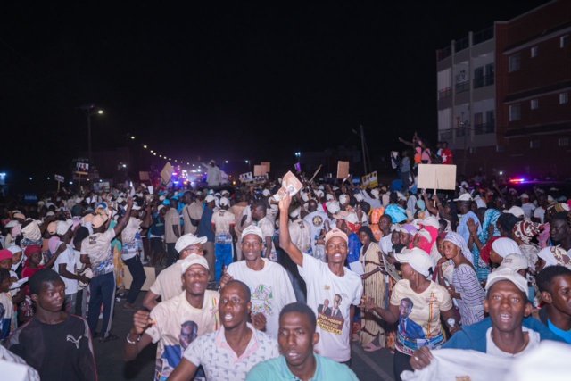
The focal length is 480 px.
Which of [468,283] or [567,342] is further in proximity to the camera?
[468,283]

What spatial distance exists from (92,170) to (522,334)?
31863 mm

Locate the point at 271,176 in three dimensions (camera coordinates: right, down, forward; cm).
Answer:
(-188, -194, 6550)

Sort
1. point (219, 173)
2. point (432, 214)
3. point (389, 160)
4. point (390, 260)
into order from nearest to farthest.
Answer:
1. point (390, 260)
2. point (432, 214)
3. point (219, 173)
4. point (389, 160)

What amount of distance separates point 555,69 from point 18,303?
32.7 m

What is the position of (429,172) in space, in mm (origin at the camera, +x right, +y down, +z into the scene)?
(2964, -367, 9922)

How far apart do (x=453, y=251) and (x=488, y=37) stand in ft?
117

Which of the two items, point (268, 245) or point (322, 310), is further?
point (268, 245)

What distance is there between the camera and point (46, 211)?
12734 millimetres

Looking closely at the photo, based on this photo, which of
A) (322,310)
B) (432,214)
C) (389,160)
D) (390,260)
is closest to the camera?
(322,310)

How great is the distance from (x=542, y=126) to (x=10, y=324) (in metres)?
33.1

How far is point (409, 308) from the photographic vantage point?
4633 mm

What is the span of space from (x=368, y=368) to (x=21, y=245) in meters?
6.05

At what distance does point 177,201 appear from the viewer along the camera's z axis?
44.8 ft

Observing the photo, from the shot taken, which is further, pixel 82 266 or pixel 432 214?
pixel 432 214

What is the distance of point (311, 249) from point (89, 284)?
14.5 feet

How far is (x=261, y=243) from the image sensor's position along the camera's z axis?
5.26m

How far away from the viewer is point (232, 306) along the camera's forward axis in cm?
345

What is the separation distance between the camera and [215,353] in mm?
3422

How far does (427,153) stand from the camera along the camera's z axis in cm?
1503

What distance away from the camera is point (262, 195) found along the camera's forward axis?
56.9 feet

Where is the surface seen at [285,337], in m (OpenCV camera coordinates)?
(0.00, 0.91, 2.97)

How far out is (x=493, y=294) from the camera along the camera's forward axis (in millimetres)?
3342
